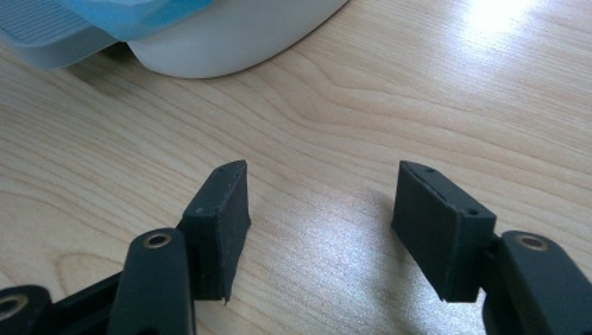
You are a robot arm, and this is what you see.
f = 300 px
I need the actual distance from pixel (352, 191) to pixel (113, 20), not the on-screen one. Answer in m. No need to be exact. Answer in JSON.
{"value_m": 0.10}

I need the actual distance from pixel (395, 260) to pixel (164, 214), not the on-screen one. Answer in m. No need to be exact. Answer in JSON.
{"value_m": 0.08}

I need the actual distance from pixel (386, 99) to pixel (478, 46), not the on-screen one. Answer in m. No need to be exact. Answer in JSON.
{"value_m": 0.06}

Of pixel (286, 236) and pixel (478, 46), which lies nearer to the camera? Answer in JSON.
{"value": "pixel (286, 236)"}

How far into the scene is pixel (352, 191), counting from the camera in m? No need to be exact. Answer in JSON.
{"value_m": 0.11}

